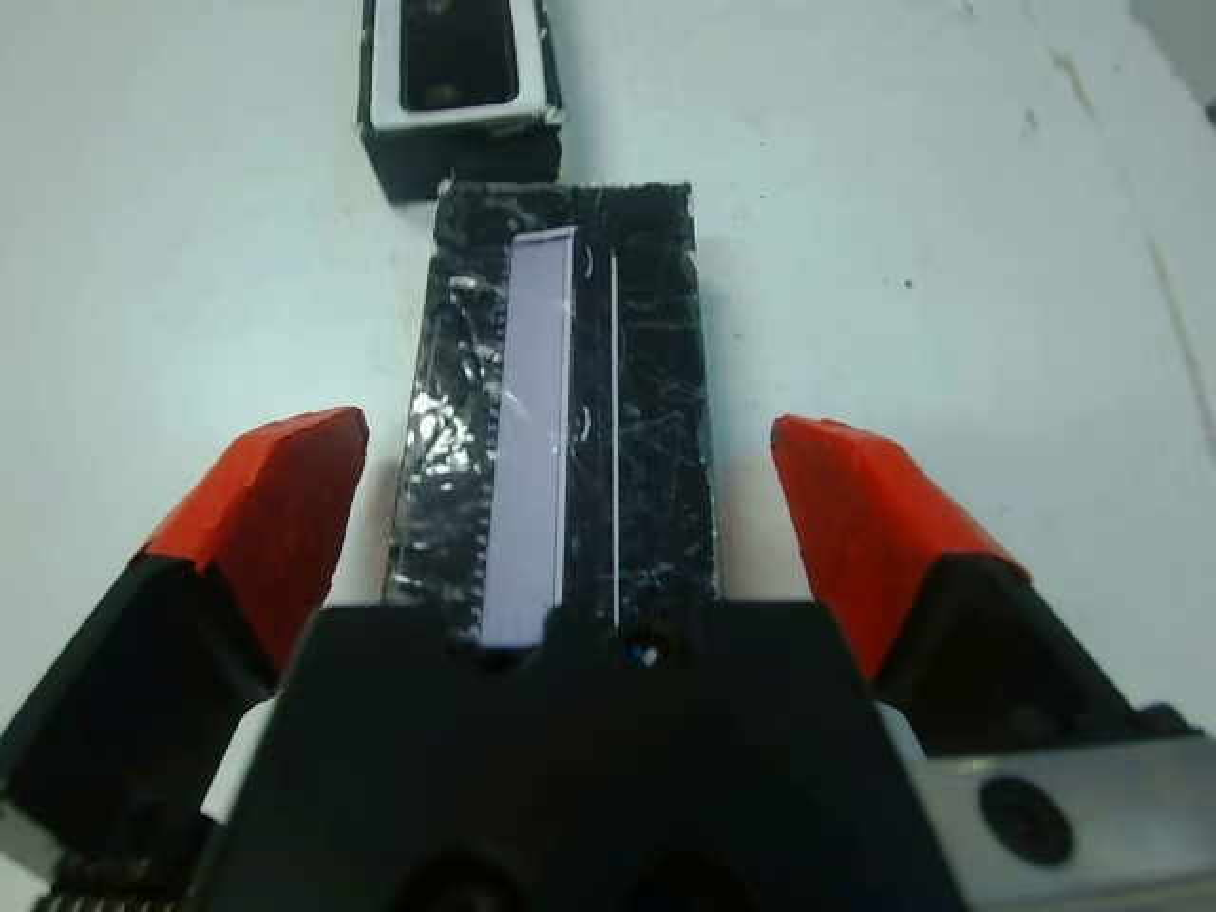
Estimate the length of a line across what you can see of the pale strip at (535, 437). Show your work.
True span ≈ 1.3 cm
Edges: (497, 435), (567, 440)
Span in the image = √((567 − 497)² + (440 − 435)²) = 70 px
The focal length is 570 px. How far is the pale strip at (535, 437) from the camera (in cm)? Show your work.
Depth = focal length × true span / span in the image = 570 × 1.3 / 70 = 10.6 cm
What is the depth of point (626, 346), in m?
0.109
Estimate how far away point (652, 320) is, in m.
0.110
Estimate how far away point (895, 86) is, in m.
0.167
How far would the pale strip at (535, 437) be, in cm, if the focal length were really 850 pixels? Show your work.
Depth = focal length × true span / span in the image = 850 × 1.3 / 70 = 15.8 cm
